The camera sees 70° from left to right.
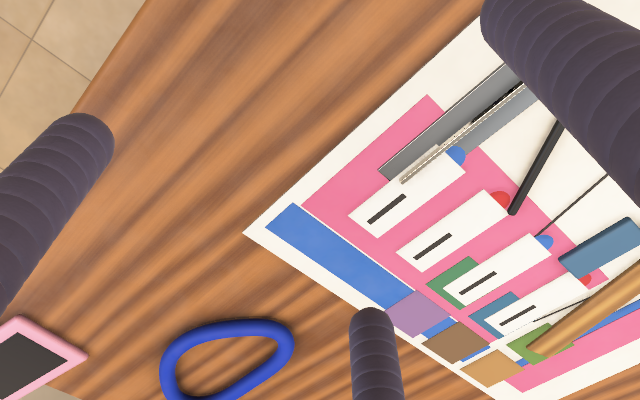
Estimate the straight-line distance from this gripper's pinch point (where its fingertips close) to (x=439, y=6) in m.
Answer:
0.362

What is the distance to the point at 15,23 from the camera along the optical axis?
3.814ft

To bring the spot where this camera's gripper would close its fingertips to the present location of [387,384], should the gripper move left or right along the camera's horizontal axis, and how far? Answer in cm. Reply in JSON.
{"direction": "right", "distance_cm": 2.1}

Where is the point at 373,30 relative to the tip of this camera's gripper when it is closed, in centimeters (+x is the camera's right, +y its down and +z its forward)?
(5.2, -15.8, 30.9)

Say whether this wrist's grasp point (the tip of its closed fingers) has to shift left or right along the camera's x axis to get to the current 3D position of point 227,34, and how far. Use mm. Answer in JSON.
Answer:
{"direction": "left", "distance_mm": 91}

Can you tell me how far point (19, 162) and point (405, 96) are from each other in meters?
0.426

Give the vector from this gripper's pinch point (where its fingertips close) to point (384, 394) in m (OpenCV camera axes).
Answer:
(0.020, 0.068, 0.001)

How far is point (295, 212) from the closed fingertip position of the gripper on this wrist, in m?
0.435

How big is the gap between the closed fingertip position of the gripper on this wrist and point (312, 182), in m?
0.408

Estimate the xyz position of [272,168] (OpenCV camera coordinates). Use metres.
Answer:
(-0.056, -0.037, 0.543)

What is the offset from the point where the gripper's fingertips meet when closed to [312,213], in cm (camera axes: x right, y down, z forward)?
(-0.9, 2.5, 43.4)

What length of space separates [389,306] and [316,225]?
0.613ft

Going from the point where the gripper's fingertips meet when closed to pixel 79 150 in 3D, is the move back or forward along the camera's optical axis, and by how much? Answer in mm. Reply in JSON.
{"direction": "back", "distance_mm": 29}

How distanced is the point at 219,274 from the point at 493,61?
1.442ft

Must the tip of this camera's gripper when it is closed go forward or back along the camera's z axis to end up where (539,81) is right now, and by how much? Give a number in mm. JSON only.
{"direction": "back", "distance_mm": 63}

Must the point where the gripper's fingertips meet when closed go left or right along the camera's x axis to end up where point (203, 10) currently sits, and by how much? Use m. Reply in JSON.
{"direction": "left", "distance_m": 0.111}

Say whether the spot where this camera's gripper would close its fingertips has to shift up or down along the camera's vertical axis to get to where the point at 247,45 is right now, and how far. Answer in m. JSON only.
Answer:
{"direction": "up", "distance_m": 0.146}

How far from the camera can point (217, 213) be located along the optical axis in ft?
1.913

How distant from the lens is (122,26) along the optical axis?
116.6 cm

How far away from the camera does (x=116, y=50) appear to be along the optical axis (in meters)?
0.462
